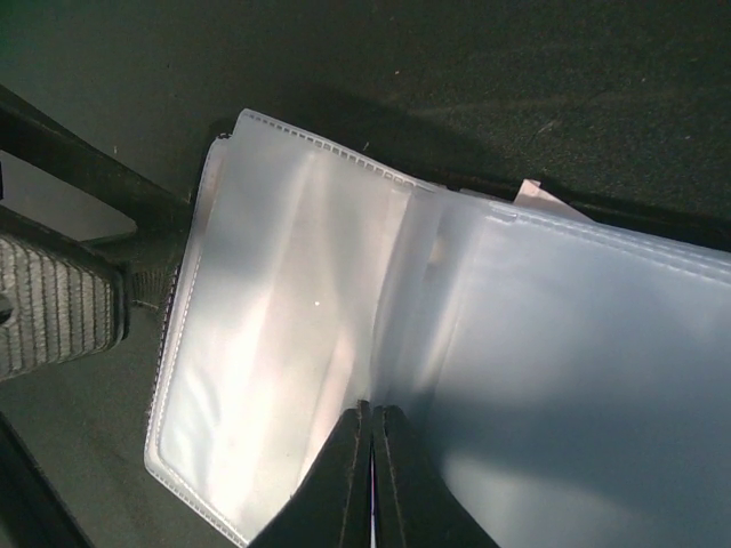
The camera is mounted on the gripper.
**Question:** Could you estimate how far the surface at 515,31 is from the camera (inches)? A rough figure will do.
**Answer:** 3

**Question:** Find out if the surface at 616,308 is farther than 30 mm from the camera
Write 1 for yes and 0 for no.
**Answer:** 1

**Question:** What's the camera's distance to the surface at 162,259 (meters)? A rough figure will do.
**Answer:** 0.13

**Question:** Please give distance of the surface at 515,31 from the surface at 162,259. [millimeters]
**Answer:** 106

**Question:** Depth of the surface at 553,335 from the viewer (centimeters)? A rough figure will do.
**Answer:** 8

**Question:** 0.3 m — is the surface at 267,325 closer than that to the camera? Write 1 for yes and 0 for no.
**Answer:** 1

